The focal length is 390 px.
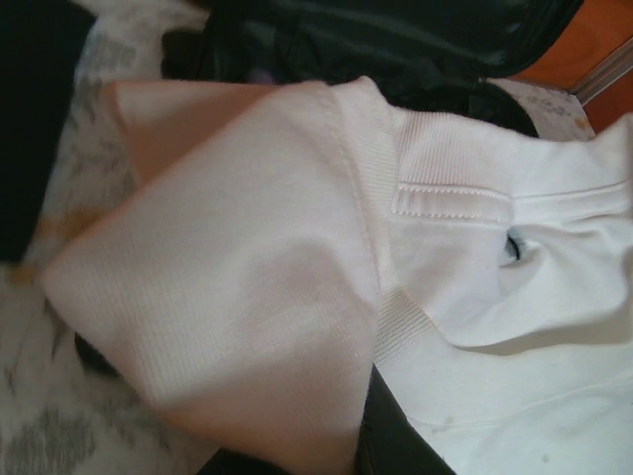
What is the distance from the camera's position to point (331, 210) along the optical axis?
0.348ft

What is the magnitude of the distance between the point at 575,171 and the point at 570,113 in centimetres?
63.3

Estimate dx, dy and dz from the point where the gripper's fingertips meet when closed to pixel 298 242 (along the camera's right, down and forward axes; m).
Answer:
(-0.006, -0.031, 0.002)

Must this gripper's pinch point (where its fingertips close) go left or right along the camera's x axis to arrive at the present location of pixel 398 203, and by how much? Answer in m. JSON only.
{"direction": "right", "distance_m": 0.036}

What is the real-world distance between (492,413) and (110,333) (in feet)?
0.606

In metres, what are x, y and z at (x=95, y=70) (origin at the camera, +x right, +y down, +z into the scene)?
(-0.227, -0.170, 0.391)

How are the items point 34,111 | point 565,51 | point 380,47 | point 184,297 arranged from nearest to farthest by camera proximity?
point 184,297
point 34,111
point 380,47
point 565,51

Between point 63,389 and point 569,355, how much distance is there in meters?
0.325

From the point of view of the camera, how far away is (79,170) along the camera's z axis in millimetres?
342

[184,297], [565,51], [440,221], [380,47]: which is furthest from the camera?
[565,51]

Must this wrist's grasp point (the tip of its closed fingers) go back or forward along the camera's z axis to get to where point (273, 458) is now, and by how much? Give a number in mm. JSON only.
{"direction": "back", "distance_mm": 45}

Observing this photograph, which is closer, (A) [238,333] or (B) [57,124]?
(A) [238,333]

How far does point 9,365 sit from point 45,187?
0.473ft

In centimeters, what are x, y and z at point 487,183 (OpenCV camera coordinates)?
(8.8, -2.8, 20.0)

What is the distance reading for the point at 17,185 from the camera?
1.010 ft

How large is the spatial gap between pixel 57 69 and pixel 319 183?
386 mm

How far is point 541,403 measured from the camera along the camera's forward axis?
20.1cm

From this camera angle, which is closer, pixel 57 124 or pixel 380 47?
pixel 57 124

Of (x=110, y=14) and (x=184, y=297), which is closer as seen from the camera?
(x=184, y=297)

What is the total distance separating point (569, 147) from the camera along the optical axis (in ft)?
0.695

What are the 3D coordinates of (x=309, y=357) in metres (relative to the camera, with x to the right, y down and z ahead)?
(-0.002, 0.026, 0.082)

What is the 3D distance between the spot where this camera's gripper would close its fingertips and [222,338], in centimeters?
2.9

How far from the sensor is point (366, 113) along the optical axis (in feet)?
0.540

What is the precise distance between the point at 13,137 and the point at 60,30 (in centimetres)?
13.8

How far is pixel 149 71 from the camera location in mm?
414

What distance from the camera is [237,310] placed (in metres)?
0.084

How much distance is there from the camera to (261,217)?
0.095 metres
